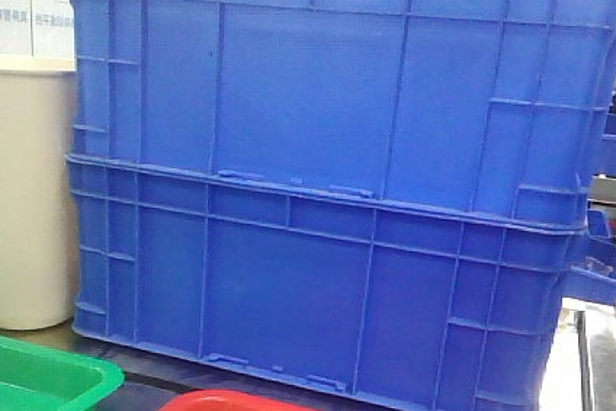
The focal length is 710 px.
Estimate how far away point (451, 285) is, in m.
0.52
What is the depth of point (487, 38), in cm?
47.1
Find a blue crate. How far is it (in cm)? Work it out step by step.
Pixel: (446, 95)
Edge pixels: (80, 103), (609, 103)
Apparent size = 609 - 80 = 529 px
Physical size: about 39.6 cm
Depth = focal length * physical size / apparent size = 710 * 39.6 / 529 = 53.1 cm
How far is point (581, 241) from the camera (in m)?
0.50
